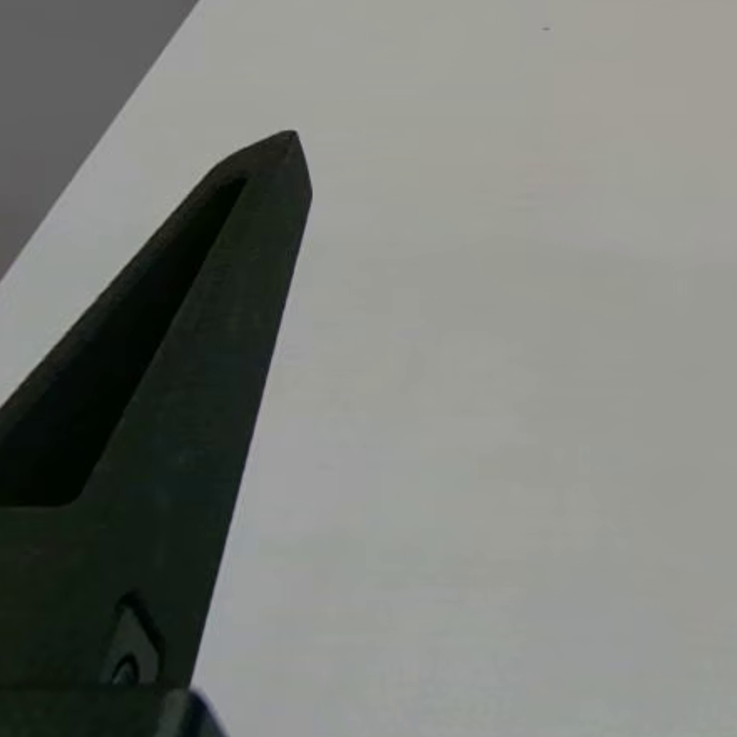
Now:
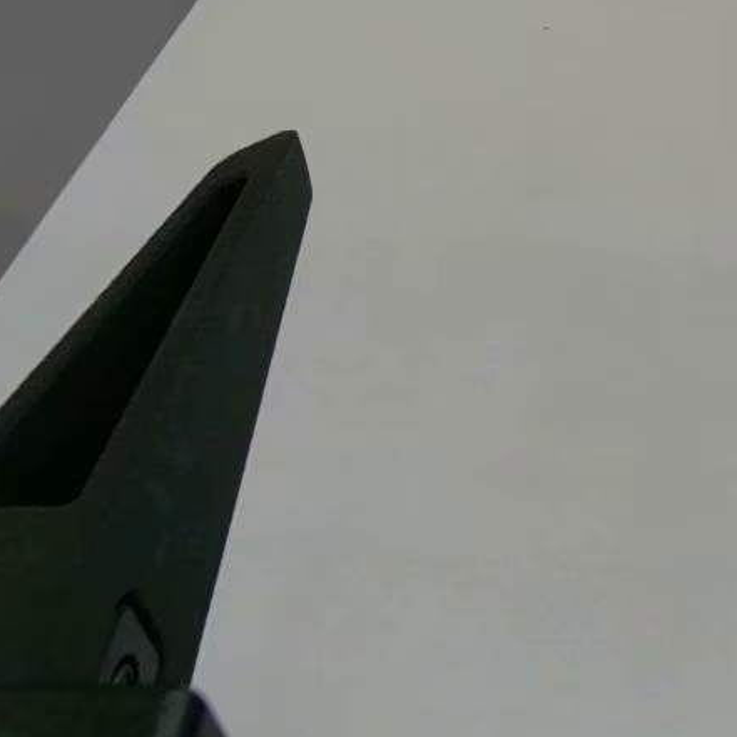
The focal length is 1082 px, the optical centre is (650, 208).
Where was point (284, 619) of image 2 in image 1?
[287, 620]
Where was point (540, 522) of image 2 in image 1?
[543, 523]
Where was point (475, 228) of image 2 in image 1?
[477, 228]
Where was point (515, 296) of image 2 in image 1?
[518, 297]
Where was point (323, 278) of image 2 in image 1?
[325, 278]
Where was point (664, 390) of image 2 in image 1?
[667, 390]
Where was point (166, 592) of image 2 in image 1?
on the gripper
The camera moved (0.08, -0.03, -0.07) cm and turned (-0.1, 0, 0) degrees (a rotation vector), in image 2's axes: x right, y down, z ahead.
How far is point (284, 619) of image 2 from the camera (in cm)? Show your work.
Same point in image 1: (287, 620)
Lens distortion: small
Corrected for the turn = (287, 620) rotated by (0.1, 0, 0) degrees = (287, 618)
Disparity in x = 287 - 284 = 3 px, too small to triangulate
Estimated depth: about 28.9 cm
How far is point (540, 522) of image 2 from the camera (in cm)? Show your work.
Same point in image 1: (543, 523)
Lens distortion: small
Corrected for the turn = (543, 523) rotated by (0.1, 0, 0) degrees = (543, 521)
Disparity in x = 543 - 540 = 3 px, too small to triangulate
Estimated depth: about 31.5 cm
